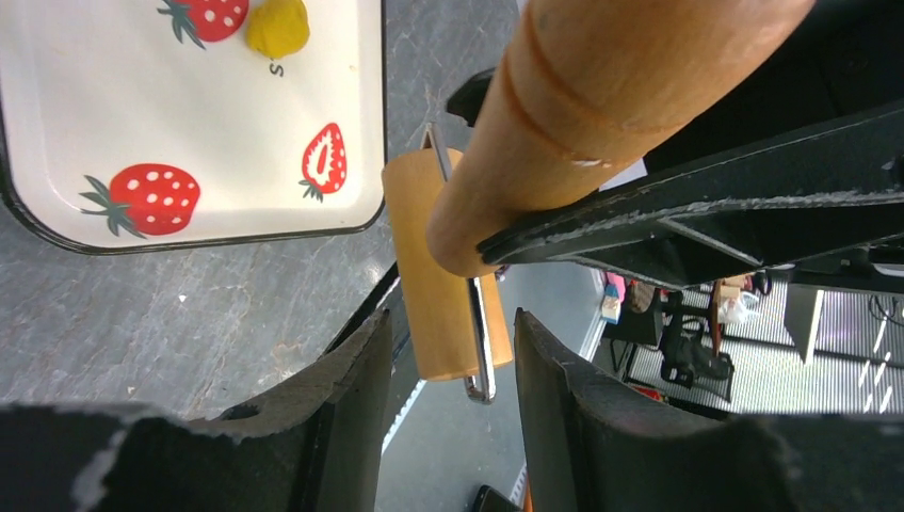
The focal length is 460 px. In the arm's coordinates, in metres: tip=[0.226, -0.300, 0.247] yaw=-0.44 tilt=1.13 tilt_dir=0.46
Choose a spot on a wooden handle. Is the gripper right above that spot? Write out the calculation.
Wooden handle: pixel (434, 290)
Where the gripper would land: (155, 266)
Error right in the image ~ 0.022 m
Error up in the image ~ 0.003 m
Image right, in the arm's axes = (cos(yaw), sin(yaw)) = (cos(-0.44), sin(-0.44)) = (0.905, -0.426)
Image up, in the arm's axes = (-sin(yaw), cos(yaw)) = (0.426, 0.905)
Move = error right * image right + error up * image up = 0.022 * (0.905, -0.426) + 0.003 * (0.426, 0.905) = (0.021, -0.007) m
Goal = tip + move = (0.226, -0.300) + (0.021, -0.007) = (0.247, -0.307) m
Length of the move = sqrt(0.021**2 + (-0.007)**2) = 0.022 m
Lined up (within 0.02 m)? 0.022 >= 0.02, so no
